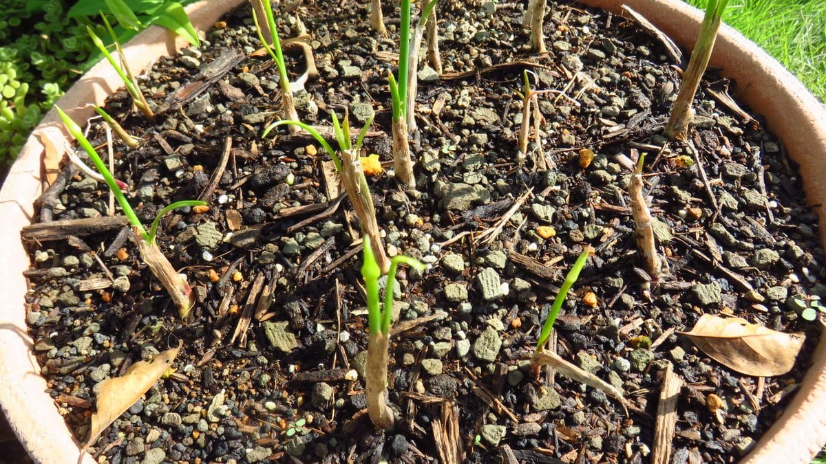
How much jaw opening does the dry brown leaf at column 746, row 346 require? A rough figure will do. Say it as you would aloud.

Two centimetres

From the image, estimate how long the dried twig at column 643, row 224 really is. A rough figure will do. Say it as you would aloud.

Five centimetres

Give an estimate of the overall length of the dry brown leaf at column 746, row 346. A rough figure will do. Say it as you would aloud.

Four centimetres

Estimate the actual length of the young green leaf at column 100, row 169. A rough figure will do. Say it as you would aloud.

Five centimetres

